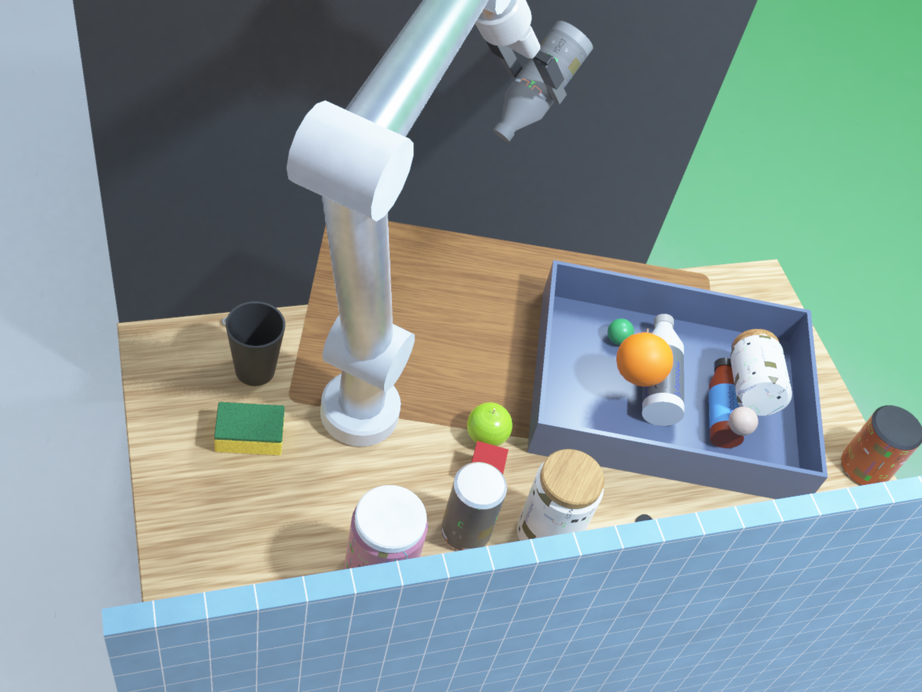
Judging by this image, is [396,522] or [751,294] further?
[751,294]

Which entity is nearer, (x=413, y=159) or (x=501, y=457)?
(x=501, y=457)

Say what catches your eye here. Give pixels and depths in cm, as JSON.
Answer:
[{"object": "bottle", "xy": [531, 85], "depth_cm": 162.2}]

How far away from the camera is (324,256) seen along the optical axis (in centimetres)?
170.9

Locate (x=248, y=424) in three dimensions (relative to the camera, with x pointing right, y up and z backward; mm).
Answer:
(-279, -103, -1461)

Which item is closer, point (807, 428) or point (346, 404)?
point (346, 404)

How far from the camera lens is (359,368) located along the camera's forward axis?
1391 millimetres

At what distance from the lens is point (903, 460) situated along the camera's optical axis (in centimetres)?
154.0

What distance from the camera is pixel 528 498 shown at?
1.401 metres

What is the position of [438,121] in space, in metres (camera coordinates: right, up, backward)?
(-0.038, 0.382, -1.890)

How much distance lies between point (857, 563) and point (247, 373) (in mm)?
831

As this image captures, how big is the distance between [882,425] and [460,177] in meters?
0.862

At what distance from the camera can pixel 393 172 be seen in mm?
1022

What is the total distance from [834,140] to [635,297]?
5.752 ft

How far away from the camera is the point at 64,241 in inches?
99.60

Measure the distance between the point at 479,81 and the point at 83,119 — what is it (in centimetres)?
135.5

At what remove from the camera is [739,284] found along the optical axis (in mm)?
1807

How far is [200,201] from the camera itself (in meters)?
1.903
